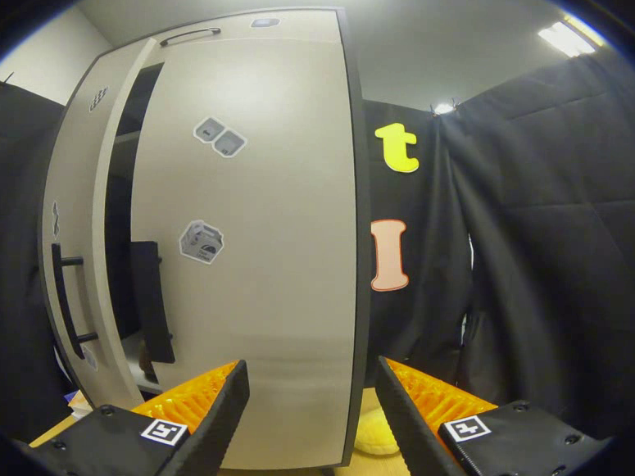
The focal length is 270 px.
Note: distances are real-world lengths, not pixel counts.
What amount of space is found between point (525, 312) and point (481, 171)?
60.6 centimetres

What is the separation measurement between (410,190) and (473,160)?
318 millimetres

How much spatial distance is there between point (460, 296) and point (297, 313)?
873mm

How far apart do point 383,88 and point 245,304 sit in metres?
1.357

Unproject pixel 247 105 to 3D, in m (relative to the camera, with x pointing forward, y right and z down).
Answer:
(0.245, -0.075, -0.166)

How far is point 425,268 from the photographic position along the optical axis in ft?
3.332

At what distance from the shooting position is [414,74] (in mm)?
1175

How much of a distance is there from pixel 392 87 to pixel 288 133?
4.123 feet

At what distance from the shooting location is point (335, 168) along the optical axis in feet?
0.866

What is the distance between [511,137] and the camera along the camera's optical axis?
67.1 cm

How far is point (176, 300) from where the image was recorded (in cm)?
22.5

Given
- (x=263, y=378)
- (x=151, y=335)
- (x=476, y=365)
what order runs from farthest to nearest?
(x=476, y=365), (x=263, y=378), (x=151, y=335)

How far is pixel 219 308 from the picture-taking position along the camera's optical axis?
23.6 cm

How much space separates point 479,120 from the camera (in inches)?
32.87

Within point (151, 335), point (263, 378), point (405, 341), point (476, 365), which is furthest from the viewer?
point (405, 341)

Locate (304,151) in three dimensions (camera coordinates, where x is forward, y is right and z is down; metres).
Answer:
(0.258, -0.013, -0.102)

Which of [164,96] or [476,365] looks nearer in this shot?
[164,96]

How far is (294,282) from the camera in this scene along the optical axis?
25.4cm

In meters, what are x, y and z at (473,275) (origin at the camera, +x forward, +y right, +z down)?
(0.881, 0.608, 0.156)

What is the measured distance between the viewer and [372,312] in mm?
935

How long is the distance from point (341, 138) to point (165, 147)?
187 mm

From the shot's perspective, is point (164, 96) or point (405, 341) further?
point (405, 341)

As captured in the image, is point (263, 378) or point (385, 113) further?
point (385, 113)
